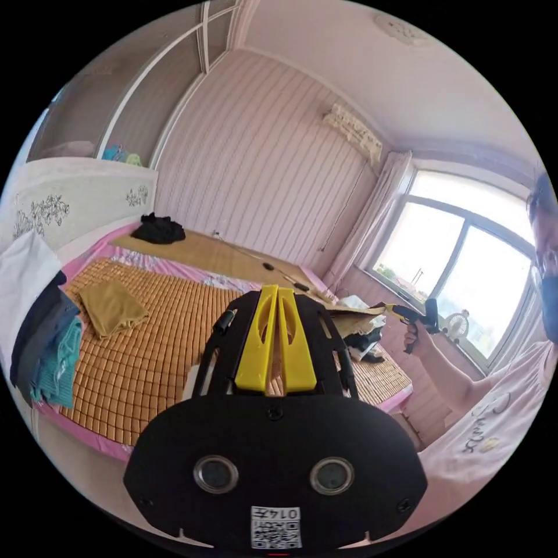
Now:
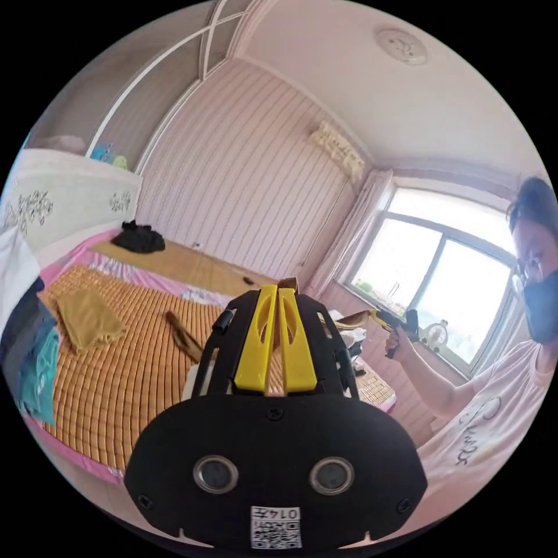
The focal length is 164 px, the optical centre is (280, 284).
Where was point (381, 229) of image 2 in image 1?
[402, 214]
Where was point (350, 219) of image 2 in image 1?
[370, 203]
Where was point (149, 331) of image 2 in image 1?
[171, 315]
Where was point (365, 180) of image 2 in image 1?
[384, 162]
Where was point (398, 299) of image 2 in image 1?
[421, 287]
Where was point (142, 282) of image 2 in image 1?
[164, 271]
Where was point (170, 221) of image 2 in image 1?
[188, 212]
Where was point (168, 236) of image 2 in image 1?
[188, 226]
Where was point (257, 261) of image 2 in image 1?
[277, 247]
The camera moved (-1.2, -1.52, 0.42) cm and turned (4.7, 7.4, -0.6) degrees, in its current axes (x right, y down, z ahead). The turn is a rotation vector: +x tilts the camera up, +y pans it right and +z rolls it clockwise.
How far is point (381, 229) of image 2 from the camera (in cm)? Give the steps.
In image 1: (402, 214)
Lens distortion: too large to triangulate
Depth by eye ≈ 250.6 cm
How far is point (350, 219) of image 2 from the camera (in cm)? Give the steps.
In image 1: (370, 203)
Lens distortion: too large to triangulate
Depth by eye ≈ 261.0 cm
